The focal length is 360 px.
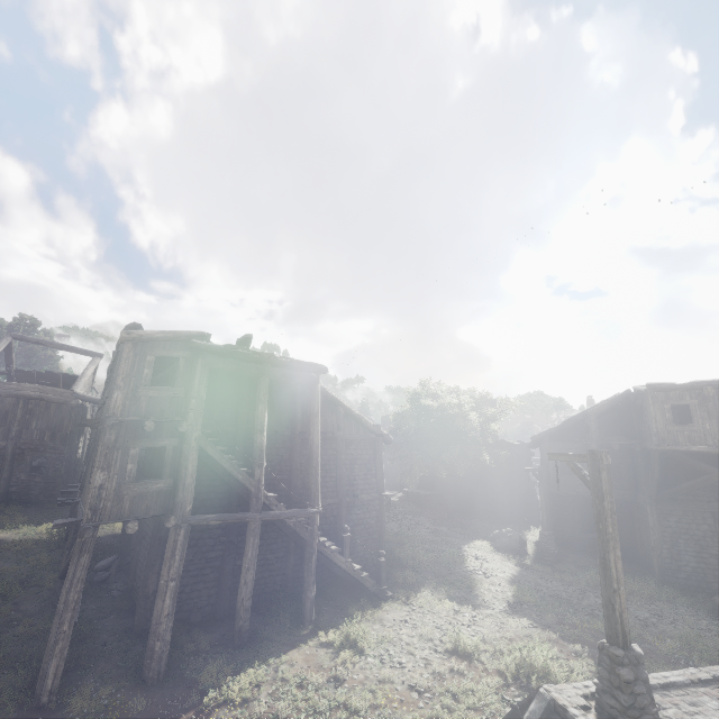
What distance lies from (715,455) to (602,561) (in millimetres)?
16465

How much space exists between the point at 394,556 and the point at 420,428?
38.8ft

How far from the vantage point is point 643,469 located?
61.8 feet

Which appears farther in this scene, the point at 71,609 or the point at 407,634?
the point at 407,634

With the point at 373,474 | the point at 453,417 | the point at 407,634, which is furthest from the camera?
the point at 453,417

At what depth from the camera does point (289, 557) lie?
580 inches

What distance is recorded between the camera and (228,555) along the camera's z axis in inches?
526

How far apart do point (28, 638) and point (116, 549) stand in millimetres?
5704

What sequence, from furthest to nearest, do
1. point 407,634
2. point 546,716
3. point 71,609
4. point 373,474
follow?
point 373,474, point 407,634, point 71,609, point 546,716

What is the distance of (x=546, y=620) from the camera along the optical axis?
44.5 ft

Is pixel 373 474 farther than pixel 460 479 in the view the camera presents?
No

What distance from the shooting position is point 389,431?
30469mm

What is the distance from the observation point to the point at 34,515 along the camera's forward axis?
705 inches

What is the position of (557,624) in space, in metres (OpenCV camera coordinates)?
(7.36, 9.81, 13.34)

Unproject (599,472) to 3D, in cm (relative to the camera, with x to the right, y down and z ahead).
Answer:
(491, 231, 736)

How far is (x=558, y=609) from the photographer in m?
14.6

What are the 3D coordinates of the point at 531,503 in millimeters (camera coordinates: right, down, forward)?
(15215, 12737, 31719)

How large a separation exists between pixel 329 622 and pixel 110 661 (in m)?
6.60

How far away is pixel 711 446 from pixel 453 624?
14.1m

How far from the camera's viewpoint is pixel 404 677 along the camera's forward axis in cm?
997

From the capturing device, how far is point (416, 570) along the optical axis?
17312 mm

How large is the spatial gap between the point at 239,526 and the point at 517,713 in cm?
1013
